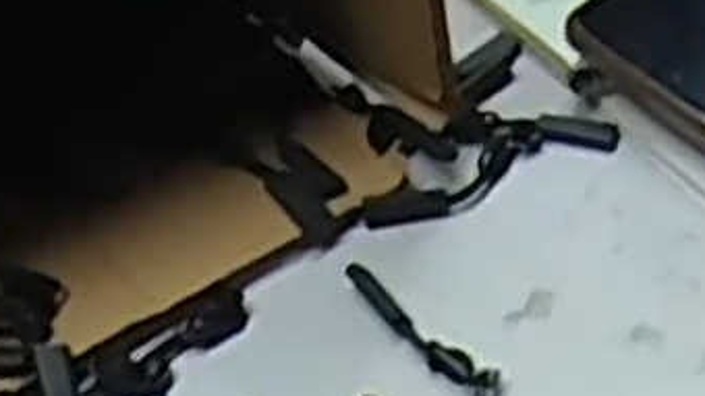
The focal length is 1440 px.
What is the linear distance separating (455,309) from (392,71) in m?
0.076

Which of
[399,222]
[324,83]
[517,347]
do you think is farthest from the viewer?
[324,83]

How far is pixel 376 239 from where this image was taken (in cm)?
39.2

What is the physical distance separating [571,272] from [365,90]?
0.093m

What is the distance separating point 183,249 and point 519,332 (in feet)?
0.310

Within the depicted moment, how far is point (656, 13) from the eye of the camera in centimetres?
41.9

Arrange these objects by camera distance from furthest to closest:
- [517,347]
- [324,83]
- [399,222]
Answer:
[324,83] > [399,222] > [517,347]

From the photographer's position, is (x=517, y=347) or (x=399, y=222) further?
(x=399, y=222)

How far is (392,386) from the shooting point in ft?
1.173

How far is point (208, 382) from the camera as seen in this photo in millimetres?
370

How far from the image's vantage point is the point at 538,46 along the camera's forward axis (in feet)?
1.447

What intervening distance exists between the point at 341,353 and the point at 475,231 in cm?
5.3

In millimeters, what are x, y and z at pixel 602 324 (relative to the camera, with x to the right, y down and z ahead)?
(63, 32, 363)

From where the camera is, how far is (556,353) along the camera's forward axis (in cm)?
35.9

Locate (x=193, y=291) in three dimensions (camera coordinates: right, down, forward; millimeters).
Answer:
(-41, 24, 381)

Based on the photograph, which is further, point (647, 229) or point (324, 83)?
point (324, 83)

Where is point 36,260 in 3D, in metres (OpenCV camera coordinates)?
(-0.084, 0.016, 0.394)

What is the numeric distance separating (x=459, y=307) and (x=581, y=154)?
6.7 centimetres

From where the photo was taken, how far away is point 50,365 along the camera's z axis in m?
0.360

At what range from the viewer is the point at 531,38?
44.2cm

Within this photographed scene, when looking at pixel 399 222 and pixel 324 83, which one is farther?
pixel 324 83

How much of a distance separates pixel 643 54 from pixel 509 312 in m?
0.093

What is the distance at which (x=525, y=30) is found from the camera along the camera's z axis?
0.444 m
